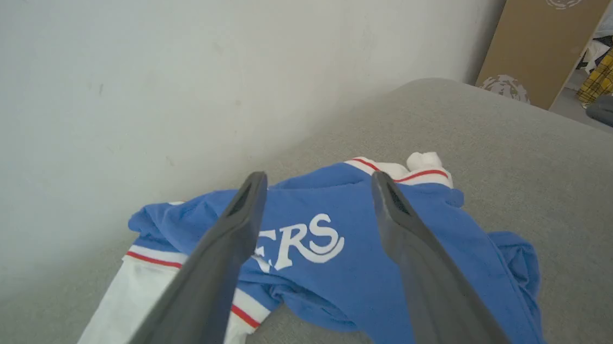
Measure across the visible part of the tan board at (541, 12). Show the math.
Physical size ≈ 24.1 cm
Edge pixels: (507, 0), (592, 32)
Apparent size = sqrt((592 - 507)^2 + (32 - 0)^2) = 91 px
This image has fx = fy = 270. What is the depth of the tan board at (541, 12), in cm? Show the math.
Depth = focal length * physical size / apparent size = 270 * 24.1 / 91 = 71.5 cm
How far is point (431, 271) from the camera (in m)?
0.066
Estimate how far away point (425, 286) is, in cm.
6.4
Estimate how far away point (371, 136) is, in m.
0.407
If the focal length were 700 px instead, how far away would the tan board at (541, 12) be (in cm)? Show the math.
Depth = focal length * physical size / apparent size = 700 * 24.1 / 91 = 185.4 cm
